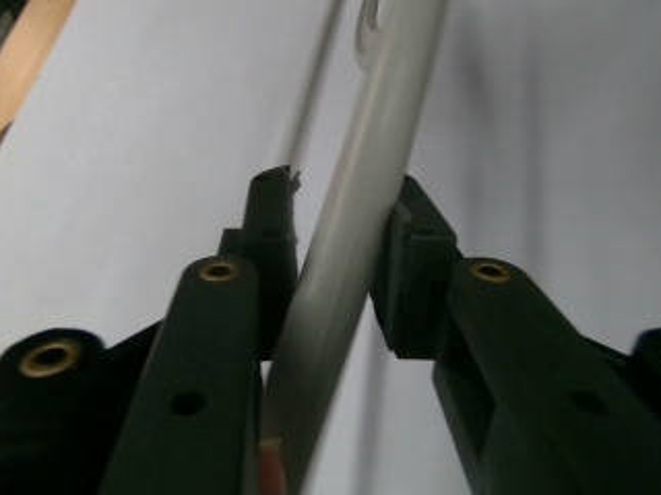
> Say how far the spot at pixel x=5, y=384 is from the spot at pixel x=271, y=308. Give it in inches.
Roughly 2 in.
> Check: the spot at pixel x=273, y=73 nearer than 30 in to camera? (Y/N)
Y
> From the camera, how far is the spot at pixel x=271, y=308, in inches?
Its depth is about 4 in.
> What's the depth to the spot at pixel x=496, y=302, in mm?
74 mm or so.
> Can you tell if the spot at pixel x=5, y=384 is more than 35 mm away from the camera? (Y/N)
Y
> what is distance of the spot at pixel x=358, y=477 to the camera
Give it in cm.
It's about 22 cm away.
